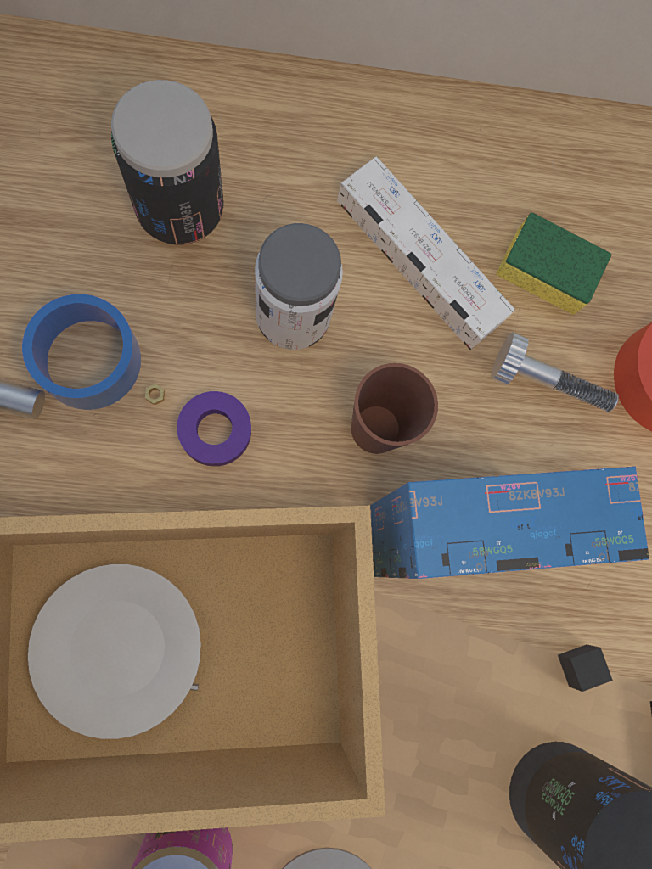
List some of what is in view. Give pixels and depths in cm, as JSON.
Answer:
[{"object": "box", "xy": [424, 253], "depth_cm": 70.6}]

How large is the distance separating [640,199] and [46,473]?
638 mm

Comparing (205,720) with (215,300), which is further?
(215,300)

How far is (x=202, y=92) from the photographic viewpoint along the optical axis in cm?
75.6

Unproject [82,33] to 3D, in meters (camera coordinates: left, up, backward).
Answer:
(0.241, 0.397, -0.757)

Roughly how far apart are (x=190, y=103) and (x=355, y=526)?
1.171 feet

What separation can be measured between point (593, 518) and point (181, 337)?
40.1 cm

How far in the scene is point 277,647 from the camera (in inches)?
26.20

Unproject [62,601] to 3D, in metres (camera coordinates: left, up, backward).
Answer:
(0.222, -0.140, -0.643)

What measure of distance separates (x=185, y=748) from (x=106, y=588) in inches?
5.93

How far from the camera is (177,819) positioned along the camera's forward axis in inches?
18.91

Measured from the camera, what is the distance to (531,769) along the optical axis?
64.0cm

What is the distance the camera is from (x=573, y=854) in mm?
527

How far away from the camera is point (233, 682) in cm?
65.7

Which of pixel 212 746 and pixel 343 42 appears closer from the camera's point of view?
pixel 212 746

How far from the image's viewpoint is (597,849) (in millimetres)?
496

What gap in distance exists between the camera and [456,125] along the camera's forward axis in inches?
30.47

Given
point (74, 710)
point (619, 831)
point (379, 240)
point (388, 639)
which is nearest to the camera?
point (619, 831)
